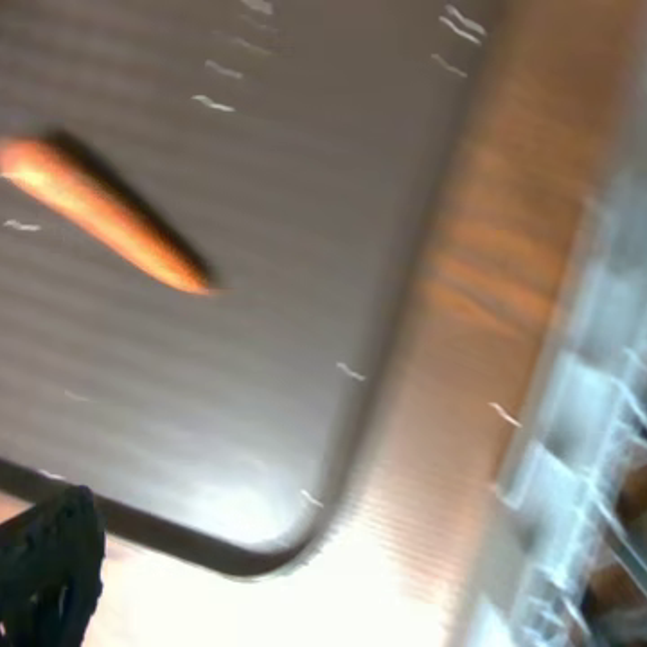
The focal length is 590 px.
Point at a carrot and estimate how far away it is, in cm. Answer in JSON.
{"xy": [35, 164], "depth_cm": 31.9}
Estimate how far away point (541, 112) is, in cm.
30.2
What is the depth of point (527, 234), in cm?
30.5
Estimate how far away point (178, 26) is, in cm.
31.7
